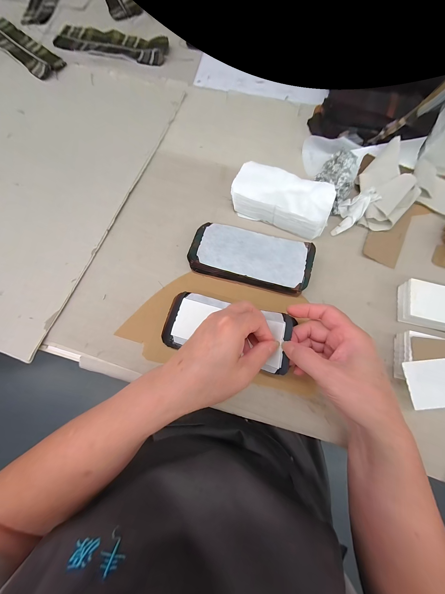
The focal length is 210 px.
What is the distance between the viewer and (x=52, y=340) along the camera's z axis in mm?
286

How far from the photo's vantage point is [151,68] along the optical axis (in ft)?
1.46

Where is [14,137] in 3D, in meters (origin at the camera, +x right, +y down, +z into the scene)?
(-0.395, -0.303, 0.403)

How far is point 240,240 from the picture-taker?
12.07 inches

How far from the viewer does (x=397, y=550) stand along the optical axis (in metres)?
0.18

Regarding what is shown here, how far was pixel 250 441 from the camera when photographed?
335mm

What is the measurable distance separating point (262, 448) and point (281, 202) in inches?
14.89

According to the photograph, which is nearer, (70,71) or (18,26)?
(70,71)

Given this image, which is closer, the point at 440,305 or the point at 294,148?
the point at 440,305

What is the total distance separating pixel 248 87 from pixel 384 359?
0.55 meters

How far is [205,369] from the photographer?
0.572 feet

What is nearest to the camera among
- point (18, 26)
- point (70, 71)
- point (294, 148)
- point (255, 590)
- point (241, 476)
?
point (255, 590)

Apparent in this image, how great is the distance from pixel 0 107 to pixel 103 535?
703mm

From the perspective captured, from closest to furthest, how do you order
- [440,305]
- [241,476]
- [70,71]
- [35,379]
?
[241,476] < [440,305] < [70,71] < [35,379]

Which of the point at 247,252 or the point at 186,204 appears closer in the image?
the point at 247,252

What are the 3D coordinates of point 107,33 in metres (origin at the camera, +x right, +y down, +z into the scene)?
(-0.261, -0.597, 0.480)

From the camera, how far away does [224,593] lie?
0.14 m

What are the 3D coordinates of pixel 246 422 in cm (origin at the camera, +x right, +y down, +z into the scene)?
(4.0, 21.2, 35.9)

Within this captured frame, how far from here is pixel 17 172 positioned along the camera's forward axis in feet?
1.25

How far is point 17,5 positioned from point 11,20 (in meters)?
0.05

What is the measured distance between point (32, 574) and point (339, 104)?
2.056 feet

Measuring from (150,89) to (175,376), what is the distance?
1.820ft

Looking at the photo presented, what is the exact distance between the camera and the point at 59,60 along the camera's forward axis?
1.460 feet
